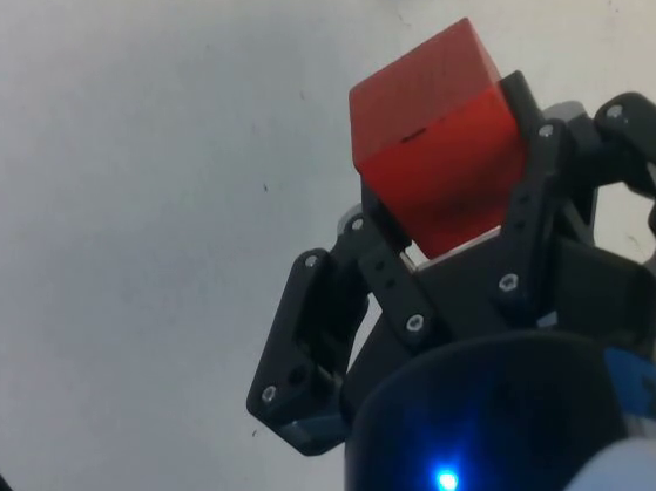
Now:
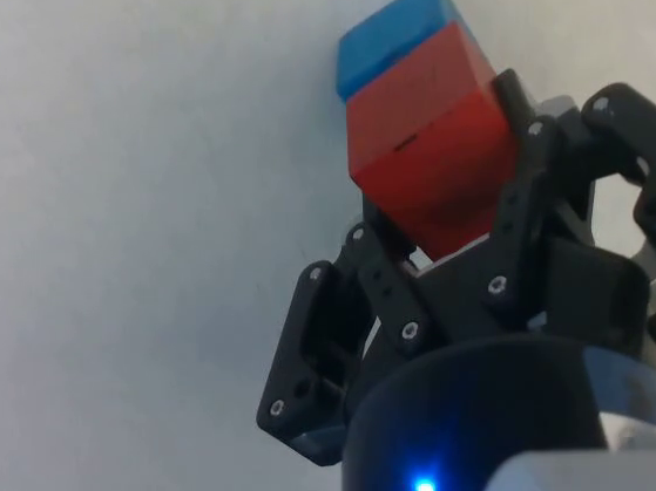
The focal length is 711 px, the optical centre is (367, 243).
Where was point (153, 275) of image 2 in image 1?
[154, 106]
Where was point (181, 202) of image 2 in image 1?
[196, 27]
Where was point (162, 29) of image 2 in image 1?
out of view
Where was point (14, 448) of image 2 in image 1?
out of view
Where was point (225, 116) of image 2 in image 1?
out of view
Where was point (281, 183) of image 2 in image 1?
[295, 19]
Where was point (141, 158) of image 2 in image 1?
out of view
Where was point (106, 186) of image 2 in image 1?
[126, 1]
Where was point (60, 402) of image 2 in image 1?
[31, 242]
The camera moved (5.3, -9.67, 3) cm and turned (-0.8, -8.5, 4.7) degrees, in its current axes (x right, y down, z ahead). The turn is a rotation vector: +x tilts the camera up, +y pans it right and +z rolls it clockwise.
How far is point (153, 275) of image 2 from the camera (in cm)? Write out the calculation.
In image 1: (154, 106)
Lens distortion: small
Corrected for the turn = (154, 106) rotated by (0.8, 8.5, -4.7) degrees = (254, 114)
Parallax in y = 114 - 275 = -161 px
Pixels from centre = 114 - 243 = -129 px
Depth = (focal length * move down - pixels from centre * move ahead) / parallax = (711 * (-9.67) - (-129) * 3) / (-161) = (-6875.37 - (-387)) / (-161) = -6488.37 / (-161) = 40.3 cm
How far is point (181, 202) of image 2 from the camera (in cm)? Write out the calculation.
In image 1: (196, 27)
Lens distortion: small
Corrected for the turn = (196, 27) rotated by (0.8, 8.5, -4.7) degrees = (287, 32)
Parallax in y = 32 - 202 = -170 px
Pixels from centre = 32 - 243 = -211 px
Depth = (focal length * move down - pixels from centre * move ahead) / parallax = (711 * (-9.67) - (-211) * 3) / (-170) = (-6875.37 - (-633)) / (-170) = -6242.37 / (-170) = 36.7 cm
